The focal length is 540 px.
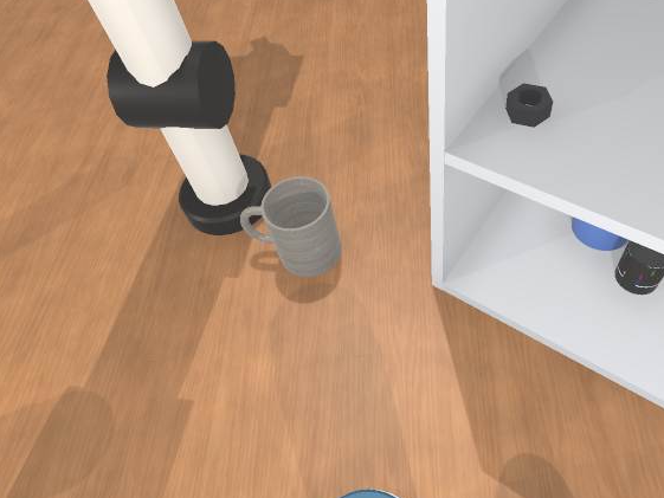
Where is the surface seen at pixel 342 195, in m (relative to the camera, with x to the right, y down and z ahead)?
(0.014, -0.072, 0.715)

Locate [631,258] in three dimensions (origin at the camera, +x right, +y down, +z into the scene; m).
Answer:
(0.299, 0.009, 0.527)

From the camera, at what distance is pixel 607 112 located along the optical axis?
16.76 inches

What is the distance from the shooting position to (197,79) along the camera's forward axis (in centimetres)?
52.3

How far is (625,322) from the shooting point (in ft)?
1.784

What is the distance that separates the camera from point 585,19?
498 millimetres

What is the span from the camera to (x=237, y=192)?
0.688 metres

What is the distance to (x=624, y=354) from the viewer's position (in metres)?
0.527

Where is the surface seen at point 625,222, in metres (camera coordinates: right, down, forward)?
(0.205, -0.019, 0.366)

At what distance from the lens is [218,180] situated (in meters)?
0.656

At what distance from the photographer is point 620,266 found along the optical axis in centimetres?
55.4

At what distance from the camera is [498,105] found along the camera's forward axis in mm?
449
